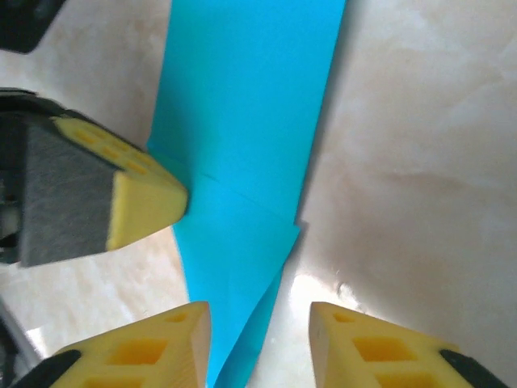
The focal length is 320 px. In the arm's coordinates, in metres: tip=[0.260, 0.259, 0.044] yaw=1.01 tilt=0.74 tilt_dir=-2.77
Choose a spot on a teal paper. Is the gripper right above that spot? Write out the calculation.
Teal paper: at (246, 62)
Spot straight below the gripper: (313, 287)
Gap right in the picture ≈ -0.028 m
Gap up in the picture ≈ 0.090 m
Picture right, in the arm's axes = (cos(yaw), sin(yaw)) = (cos(1.01), sin(1.01)) = (0.532, 0.847)
Picture up, in the arm's axes = (-sin(yaw), cos(yaw)) = (-0.847, 0.532)
Move = gap right · picture right + gap up · picture up = -0.028 · (0.532, 0.847) + 0.090 · (-0.847, 0.532) = (-0.091, 0.024) m
Target = tip + move = (0.260, 0.259) + (-0.091, 0.024) = (0.169, 0.283) m
Length of the move = √((-0.091)² + 0.024²) = 0.094 m
Lined up (within 0.02 m)? 0.094 ≥ 0.02, so no
